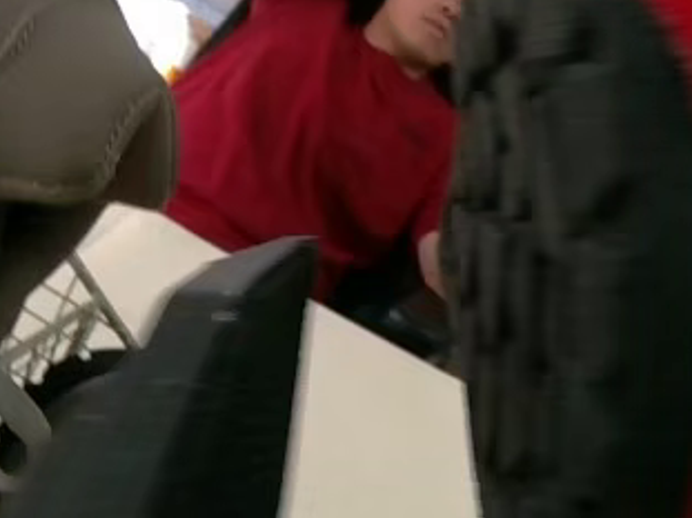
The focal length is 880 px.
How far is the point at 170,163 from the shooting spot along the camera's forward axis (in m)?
0.212

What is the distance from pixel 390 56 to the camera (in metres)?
1.131

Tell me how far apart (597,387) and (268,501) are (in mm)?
35

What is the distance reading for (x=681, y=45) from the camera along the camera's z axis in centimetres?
6.9

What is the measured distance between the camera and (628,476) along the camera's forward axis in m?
0.073

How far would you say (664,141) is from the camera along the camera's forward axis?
0.068 metres

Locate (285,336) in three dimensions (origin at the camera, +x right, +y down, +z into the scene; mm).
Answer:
(-6, 8, 93)

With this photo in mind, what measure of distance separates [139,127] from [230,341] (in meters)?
0.123

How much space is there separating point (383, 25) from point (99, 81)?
3.258 ft

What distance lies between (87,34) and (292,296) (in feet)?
0.366

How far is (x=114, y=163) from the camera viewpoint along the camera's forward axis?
19.1 centimetres

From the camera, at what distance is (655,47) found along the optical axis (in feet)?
0.229

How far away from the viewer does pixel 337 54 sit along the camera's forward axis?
1.104 meters

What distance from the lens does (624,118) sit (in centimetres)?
7.0

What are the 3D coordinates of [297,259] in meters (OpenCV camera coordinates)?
(-0.005, 0.000, 0.097)

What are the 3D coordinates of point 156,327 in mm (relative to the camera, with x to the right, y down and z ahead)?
(-16, 6, 80)
